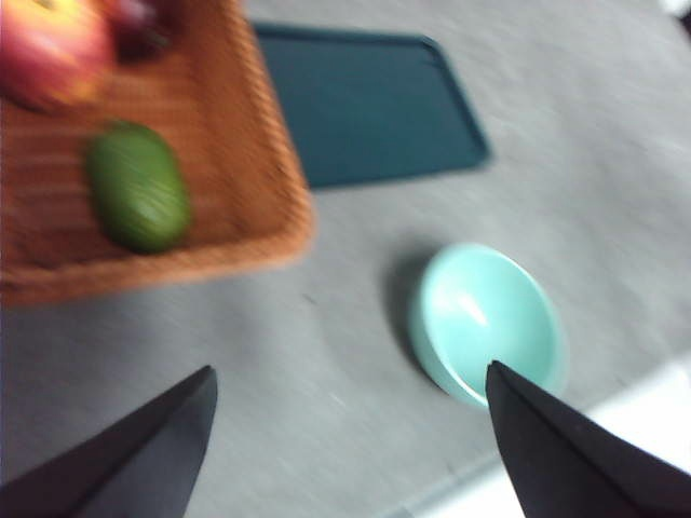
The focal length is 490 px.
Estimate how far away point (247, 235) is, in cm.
34.0
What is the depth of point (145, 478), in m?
0.09
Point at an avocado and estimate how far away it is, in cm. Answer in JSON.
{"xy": [138, 202], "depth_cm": 26.9}
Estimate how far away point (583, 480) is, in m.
0.08
